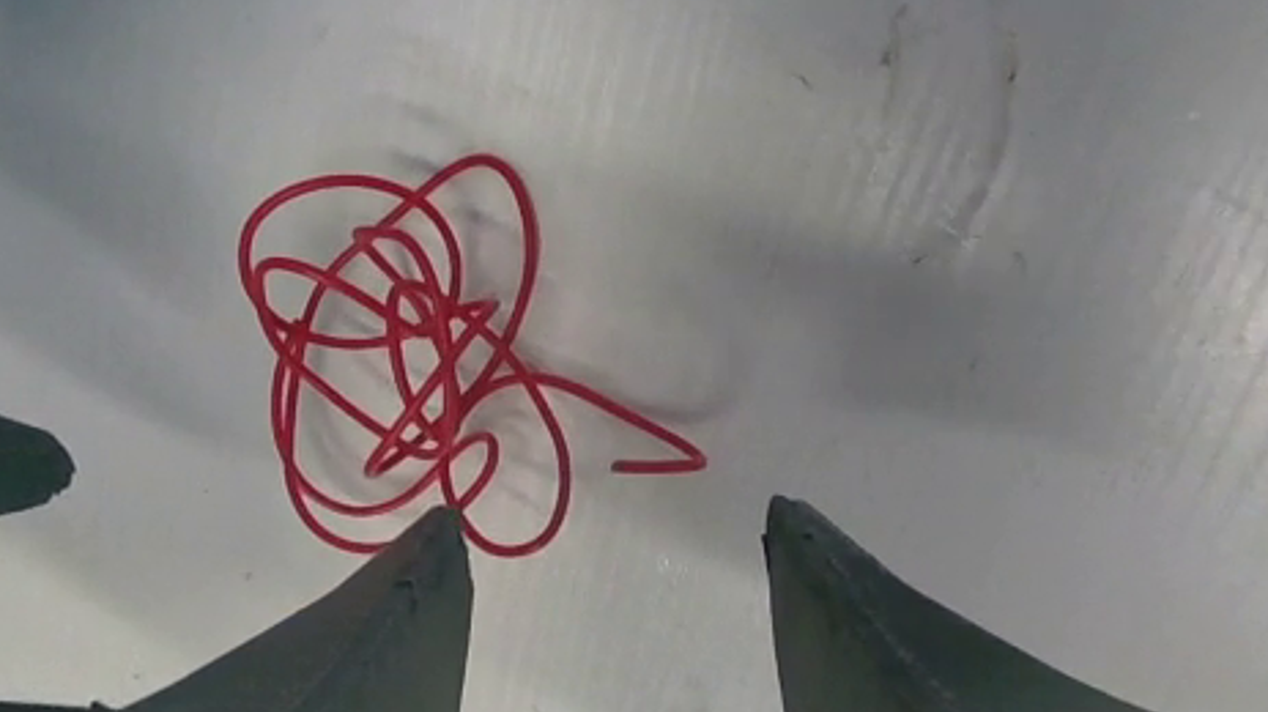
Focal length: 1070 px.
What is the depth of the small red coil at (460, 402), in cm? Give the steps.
Real span ≈ 7.5 cm
Endpoints: (347, 172), (533, 551)
Apparent span = √((533 − 347)² + (551 − 172)²) = 422 px
Depth = focal length × real span / apparent span = 1070 × 7.5 / 422 = 19.0 cm
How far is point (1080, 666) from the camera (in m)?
0.161
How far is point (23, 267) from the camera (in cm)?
22.5
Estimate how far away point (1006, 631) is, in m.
0.164
